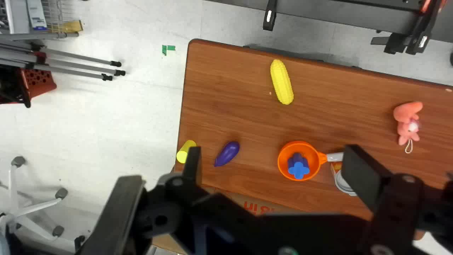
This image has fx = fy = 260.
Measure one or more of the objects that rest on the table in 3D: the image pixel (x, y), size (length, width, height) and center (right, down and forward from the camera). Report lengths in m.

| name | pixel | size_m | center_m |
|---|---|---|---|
| pink plush toy | [408, 126] | [0.089, 0.046, 0.024] | [0.358, -0.006, 0.515] |
| yellow toy corn | [281, 81] | [0.090, 0.033, 0.027] | [0.114, -0.094, 0.536] |
| purple toy eggplant | [231, 149] | [0.082, 0.032, 0.030] | [0.001, 0.062, 0.620] |

